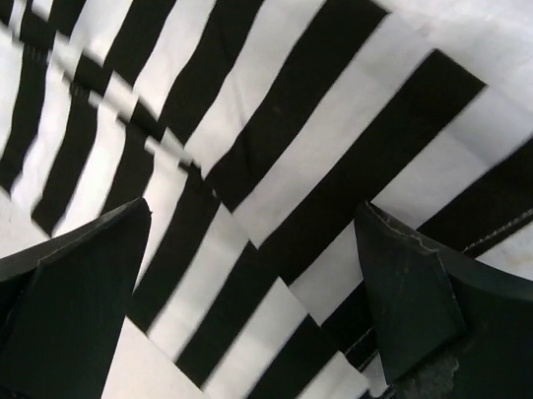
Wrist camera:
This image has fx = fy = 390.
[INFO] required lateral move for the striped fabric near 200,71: Left
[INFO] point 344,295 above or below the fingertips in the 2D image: Below
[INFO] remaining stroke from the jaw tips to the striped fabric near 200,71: 5.4 cm
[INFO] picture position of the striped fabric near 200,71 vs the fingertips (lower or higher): Higher
